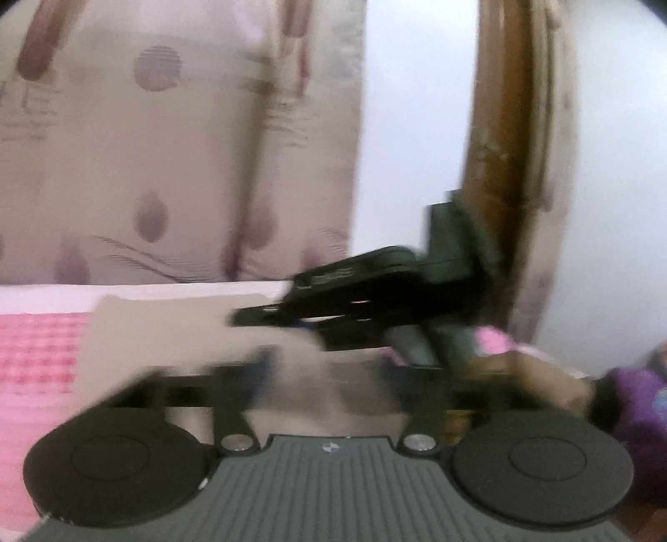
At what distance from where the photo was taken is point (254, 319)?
0.653 feet

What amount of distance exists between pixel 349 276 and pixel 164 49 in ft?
1.439

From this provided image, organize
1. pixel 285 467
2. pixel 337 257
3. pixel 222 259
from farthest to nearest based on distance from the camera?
pixel 337 257 > pixel 222 259 > pixel 285 467

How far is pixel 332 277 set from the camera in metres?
0.173

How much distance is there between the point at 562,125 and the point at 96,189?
1506 mm

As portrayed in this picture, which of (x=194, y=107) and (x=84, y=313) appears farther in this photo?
(x=194, y=107)

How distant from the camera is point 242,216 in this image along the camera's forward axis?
48.1 cm

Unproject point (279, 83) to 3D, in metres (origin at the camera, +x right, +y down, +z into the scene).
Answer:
(-0.073, -0.286, 0.389)

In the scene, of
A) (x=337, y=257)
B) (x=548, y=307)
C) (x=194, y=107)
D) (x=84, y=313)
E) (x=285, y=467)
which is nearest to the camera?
(x=285, y=467)

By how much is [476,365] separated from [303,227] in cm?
41.9

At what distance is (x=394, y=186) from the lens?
2.178 feet

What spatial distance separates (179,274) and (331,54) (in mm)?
465

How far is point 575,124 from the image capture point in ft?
3.189

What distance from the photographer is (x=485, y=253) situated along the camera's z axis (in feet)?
0.546

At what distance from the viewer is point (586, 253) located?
3.383 ft

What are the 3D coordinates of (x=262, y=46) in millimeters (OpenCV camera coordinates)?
(-107, -373, 393)

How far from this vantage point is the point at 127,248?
38.9 cm

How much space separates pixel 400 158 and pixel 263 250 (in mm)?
381

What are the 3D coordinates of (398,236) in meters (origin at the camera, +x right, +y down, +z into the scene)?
(0.163, -0.099, 0.718)

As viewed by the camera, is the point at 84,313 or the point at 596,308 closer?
the point at 84,313

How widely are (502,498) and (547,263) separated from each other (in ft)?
4.382

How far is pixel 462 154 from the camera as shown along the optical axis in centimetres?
77.3

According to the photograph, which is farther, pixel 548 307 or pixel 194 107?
pixel 548 307
